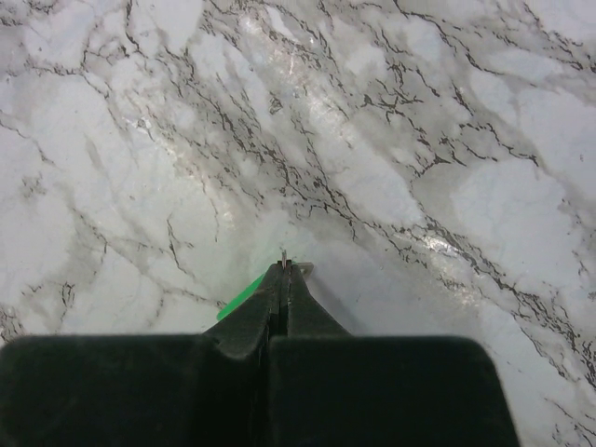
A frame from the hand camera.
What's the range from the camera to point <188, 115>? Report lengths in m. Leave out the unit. 0.181
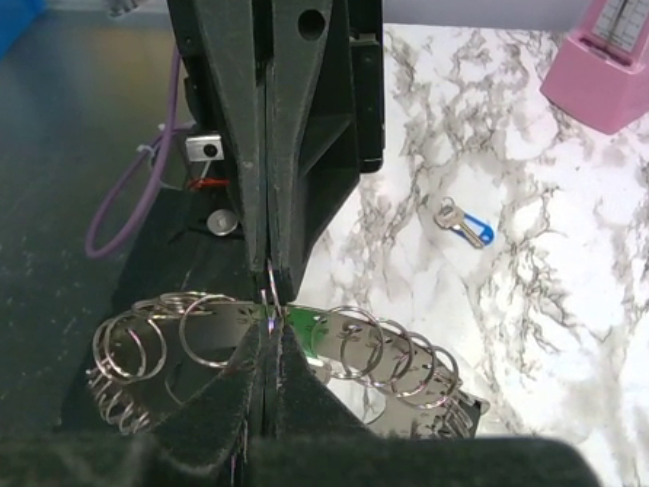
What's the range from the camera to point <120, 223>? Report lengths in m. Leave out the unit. 0.546
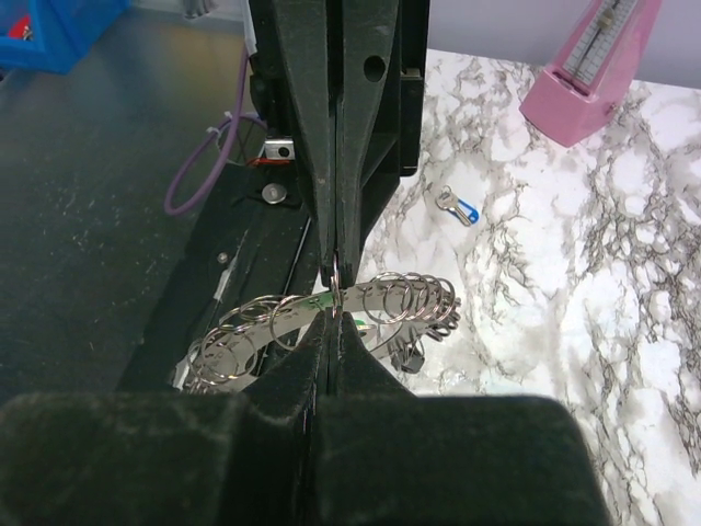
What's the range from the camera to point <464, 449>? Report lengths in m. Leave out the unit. 0.031
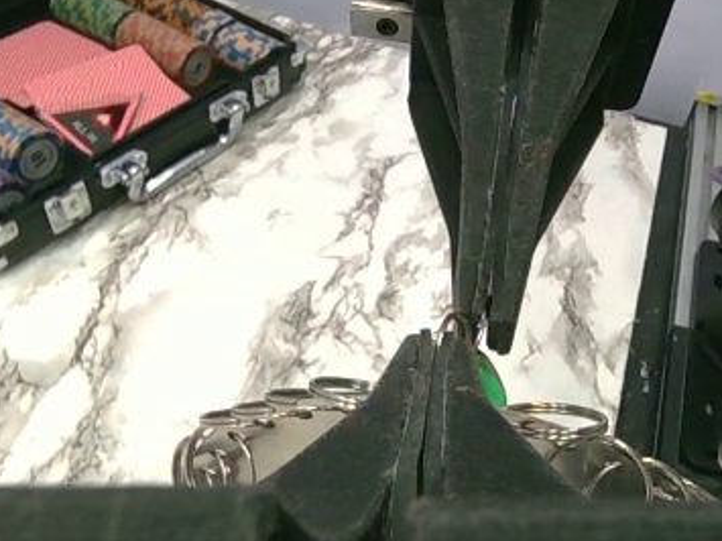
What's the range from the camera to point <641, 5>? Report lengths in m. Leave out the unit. 0.176
